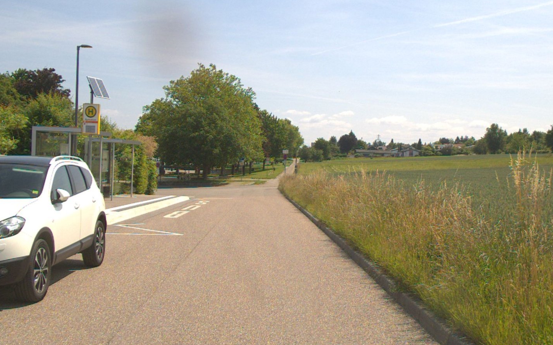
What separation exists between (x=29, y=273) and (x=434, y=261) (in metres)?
4.30

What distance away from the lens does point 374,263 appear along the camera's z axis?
9211 millimetres

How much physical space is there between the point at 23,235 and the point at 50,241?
33.0 inches

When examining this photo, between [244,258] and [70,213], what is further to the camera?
[244,258]

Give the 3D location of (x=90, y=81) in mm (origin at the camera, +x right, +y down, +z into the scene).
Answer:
(-5467, -2548, 18539)

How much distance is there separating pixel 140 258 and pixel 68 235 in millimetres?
2780

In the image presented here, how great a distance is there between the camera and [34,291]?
7.02 metres

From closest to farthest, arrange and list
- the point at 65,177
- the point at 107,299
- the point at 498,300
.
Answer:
the point at 498,300, the point at 107,299, the point at 65,177

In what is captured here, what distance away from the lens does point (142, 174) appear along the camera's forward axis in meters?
38.1

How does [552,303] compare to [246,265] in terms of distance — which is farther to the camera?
[246,265]

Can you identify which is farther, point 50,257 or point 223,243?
point 223,243

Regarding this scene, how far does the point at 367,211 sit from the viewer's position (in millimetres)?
11940

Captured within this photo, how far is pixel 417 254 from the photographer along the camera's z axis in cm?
751

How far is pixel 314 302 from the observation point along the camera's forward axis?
7359 millimetres

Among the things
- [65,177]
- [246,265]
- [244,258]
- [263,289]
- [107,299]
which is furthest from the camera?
[244,258]

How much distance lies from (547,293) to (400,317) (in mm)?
2011

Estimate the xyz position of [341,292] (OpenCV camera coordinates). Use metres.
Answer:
(0.82, 1.45, 7.95)

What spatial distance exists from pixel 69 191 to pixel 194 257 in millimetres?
2992

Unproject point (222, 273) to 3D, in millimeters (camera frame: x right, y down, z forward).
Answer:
(-806, 1428, 9377)

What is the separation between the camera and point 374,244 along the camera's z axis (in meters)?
10.1

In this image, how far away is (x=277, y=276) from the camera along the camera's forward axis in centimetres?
905

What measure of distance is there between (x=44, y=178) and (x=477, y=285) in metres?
5.26

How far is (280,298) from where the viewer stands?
297 inches
